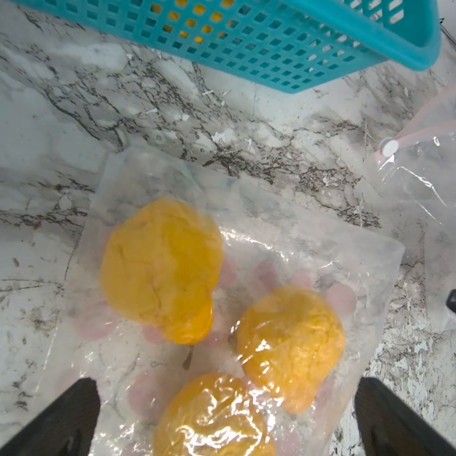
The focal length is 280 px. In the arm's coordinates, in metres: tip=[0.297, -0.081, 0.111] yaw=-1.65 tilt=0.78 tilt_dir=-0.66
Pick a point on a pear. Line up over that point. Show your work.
Pear: at (215, 425)
Spot straight below the gripper: (150, 337)
Error right in the image ≈ 0.028 m
Error up in the image ≈ -0.041 m
Image right, in the arm's axes = (cos(yaw), sin(yaw)) = (cos(-1.65), sin(-1.65)) = (-0.079, -0.997)
Image up, in the arm's axes = (-sin(yaw), cos(yaw)) = (0.997, -0.079)
Move = error right × image right + error up × image up = 0.028 × (-0.079, -0.997) + (-0.041) × (0.997, -0.079) = (-0.043, -0.025) m
New position = tip + move = (0.297, -0.081) + (-0.043, -0.025) = (0.254, -0.106) m
Length of the move = √((-0.043)² + (-0.025)²) = 0.050 m
Lined up already (within 0.02 m)? 0.050 ≥ 0.02, so no
